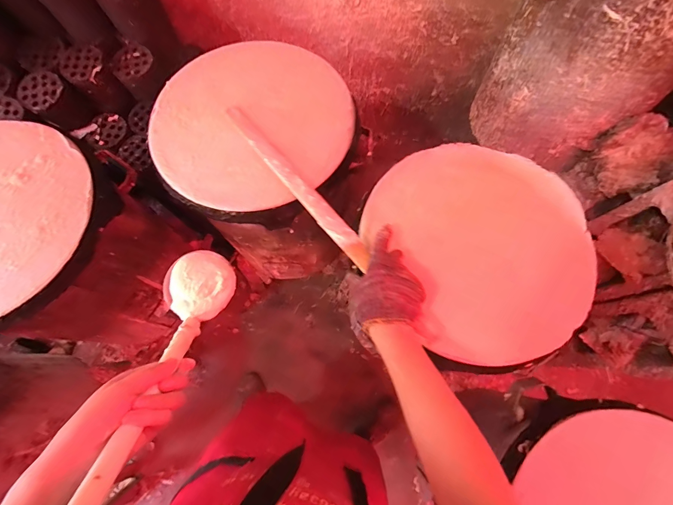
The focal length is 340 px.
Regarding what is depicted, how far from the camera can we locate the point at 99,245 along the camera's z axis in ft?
1.896

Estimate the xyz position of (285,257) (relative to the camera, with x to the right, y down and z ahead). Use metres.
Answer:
(-0.124, 0.013, 0.830)

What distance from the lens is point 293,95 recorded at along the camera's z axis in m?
0.656

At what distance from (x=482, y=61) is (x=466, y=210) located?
745 millimetres

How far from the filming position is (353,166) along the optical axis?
2.248 feet

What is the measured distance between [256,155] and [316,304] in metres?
0.820

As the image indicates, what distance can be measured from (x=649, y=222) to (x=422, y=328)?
0.649 meters

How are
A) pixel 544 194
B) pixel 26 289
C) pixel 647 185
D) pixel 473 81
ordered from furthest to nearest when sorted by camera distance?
pixel 473 81, pixel 647 185, pixel 544 194, pixel 26 289

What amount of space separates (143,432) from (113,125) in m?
0.775

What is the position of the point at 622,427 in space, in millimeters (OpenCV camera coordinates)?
(397, 243, 473)

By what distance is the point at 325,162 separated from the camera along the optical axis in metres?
0.596

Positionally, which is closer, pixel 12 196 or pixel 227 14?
pixel 12 196

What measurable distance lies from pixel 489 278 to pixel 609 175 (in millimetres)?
447

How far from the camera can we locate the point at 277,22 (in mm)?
1027

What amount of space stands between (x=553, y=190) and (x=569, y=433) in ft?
1.265

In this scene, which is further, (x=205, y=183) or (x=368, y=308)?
(x=205, y=183)

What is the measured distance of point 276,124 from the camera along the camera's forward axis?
621 mm

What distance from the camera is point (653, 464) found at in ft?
1.523

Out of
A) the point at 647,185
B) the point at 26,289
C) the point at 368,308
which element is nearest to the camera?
the point at 368,308

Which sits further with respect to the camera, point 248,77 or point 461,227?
point 248,77

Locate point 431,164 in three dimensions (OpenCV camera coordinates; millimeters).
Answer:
(167, -154, 602)

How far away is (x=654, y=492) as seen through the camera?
1.495ft

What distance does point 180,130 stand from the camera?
2.048ft
